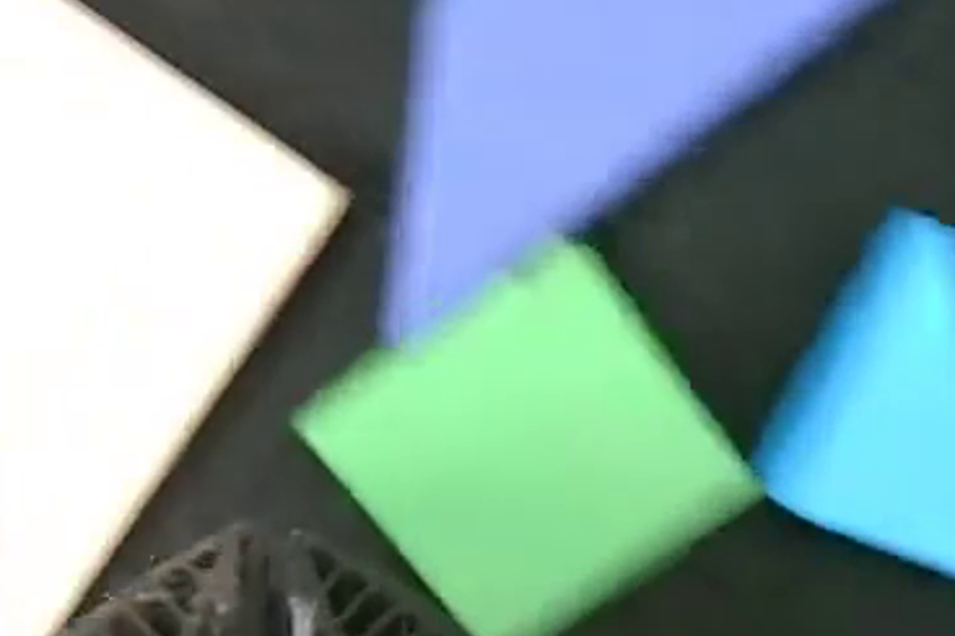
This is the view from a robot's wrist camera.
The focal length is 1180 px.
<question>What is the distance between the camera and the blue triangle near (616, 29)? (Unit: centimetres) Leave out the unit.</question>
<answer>11.9</answer>
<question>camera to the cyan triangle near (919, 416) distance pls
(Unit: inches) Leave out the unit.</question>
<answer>5.1</answer>
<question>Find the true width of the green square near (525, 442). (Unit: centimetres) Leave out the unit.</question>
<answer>3.8</answer>
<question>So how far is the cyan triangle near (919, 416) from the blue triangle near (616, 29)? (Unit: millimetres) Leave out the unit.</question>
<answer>54</answer>
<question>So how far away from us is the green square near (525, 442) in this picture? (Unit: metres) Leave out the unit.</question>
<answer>0.134</answer>
